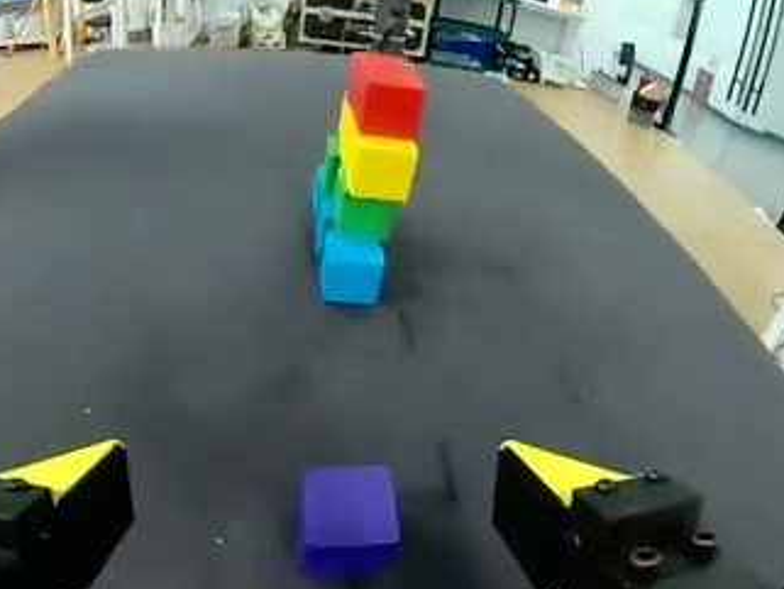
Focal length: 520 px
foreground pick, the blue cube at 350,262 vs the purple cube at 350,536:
the purple cube
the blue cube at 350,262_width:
3.4 cm
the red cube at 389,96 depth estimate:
24.6 cm
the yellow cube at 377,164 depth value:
25.5 cm
